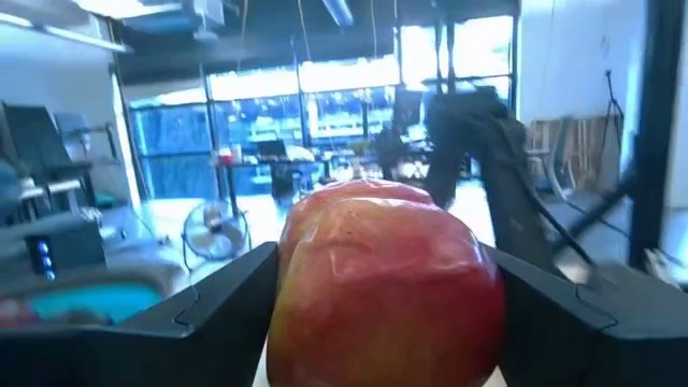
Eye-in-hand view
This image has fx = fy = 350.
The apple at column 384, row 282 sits 3.6 cm from the gripper's fingertips.
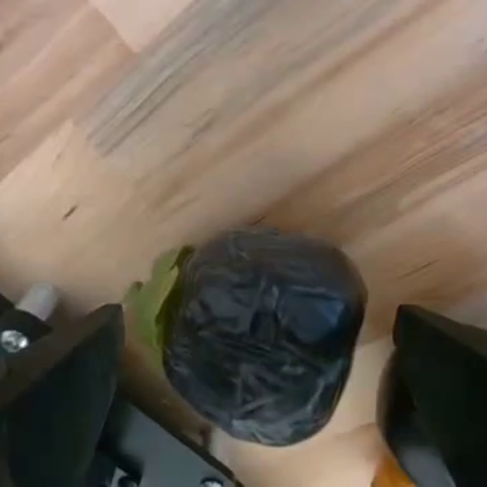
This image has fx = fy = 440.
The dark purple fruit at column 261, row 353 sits 0.8 cm from the gripper's fingertips.
